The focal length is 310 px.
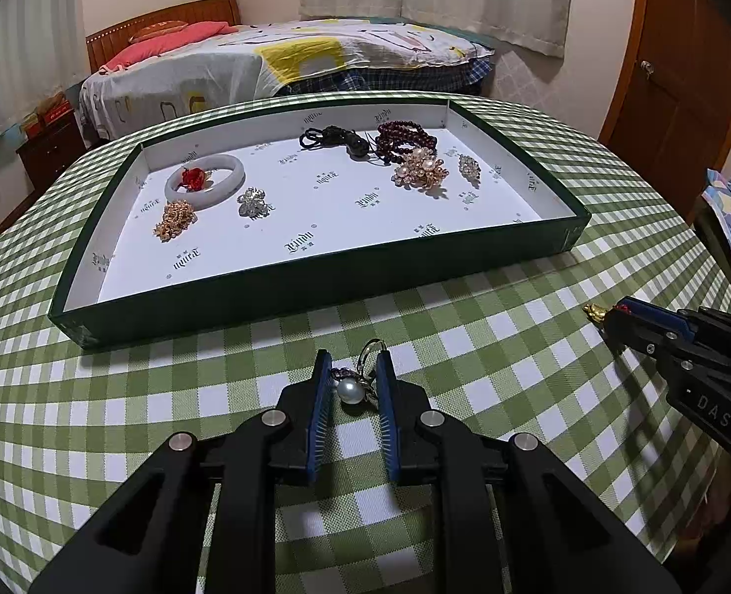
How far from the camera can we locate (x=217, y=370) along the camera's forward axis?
127 mm

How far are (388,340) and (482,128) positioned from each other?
232 millimetres

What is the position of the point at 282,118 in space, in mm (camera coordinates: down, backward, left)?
(-171, -249, 79)

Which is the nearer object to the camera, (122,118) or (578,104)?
(122,118)

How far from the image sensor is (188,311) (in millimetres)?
123

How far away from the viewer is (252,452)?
0.063 metres

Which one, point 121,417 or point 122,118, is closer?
point 121,417

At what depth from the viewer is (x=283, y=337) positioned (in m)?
0.140

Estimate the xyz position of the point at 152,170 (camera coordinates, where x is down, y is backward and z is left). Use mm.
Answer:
(-128, -234, 216)

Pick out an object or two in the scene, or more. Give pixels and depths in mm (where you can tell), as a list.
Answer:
- pearl ring (353, 389)
- green checked table (478, 362): 136 mm

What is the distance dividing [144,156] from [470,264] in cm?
30.9

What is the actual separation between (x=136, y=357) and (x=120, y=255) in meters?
0.092

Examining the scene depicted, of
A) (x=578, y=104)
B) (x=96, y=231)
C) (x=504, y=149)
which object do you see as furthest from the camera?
(x=578, y=104)

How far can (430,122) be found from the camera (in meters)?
0.291

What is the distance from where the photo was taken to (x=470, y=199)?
214 millimetres

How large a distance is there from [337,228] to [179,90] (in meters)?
0.718

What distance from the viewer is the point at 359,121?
273 mm

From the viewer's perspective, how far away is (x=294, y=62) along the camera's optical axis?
43.7 centimetres
